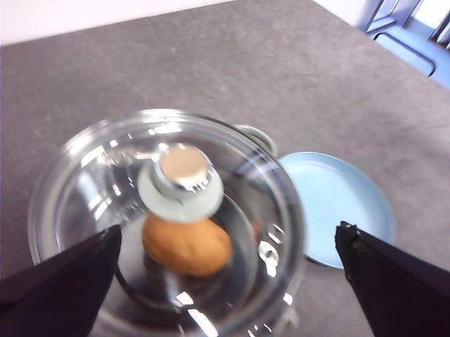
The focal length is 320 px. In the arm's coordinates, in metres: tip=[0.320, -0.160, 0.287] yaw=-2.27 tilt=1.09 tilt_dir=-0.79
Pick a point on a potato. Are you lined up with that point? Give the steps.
Potato: at (186, 246)
Spot straight below the gripper: (198, 331)
Offset right in the image ~ -0.014 m
Offset up in the image ~ 0.082 m
Image right, in the arm's axes = (cos(yaw), sin(yaw)) = (cos(-2.27), sin(-2.27)) = (-0.644, -0.765)
Image up, in the arm's axes = (-sin(yaw), cos(yaw)) = (0.765, -0.644)
Move = offset right * image right + offset up * image up = -0.014 * (-0.644, -0.765) + 0.082 * (0.765, -0.644) = (0.072, -0.042) m
Target = tip + move = (0.320, -0.160) + (0.072, -0.042) = (0.392, -0.202) m
Distance to move = sqrt(0.072**2 + (-0.042)**2) = 0.083 m
Lined up (within 0.02 m)? 0.083 >= 0.02, so no
